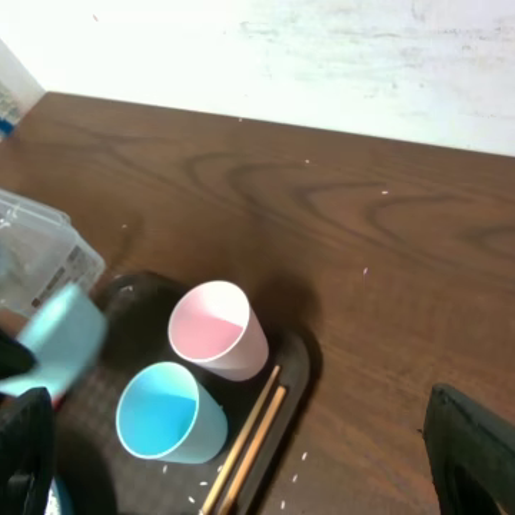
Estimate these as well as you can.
Input: Suppose the arm on whichever side of the frame is closer handles the light-blue cup at pixel (x=170, y=419). Is that the left-side arm?
(A) no (B) yes
Output: B
Input: Nudging the light-blue cup at pixel (x=170, y=419) so it sits further from the image's vertical centre line means moving it which way, right or left?
(A) right (B) left
Output: B
